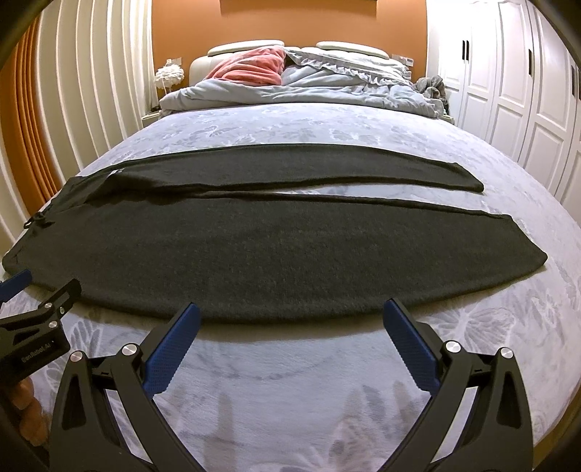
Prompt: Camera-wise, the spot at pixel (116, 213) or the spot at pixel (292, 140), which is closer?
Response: The spot at pixel (116, 213)

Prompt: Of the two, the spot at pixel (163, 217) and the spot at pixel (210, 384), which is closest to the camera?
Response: The spot at pixel (210, 384)

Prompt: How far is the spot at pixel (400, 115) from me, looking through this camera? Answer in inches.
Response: 33.8 inches

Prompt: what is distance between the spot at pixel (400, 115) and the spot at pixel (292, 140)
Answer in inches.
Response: 30.1 inches

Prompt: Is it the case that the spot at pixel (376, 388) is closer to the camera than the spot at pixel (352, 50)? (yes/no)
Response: Yes

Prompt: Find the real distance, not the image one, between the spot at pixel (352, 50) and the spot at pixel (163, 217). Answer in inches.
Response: 75.2 inches

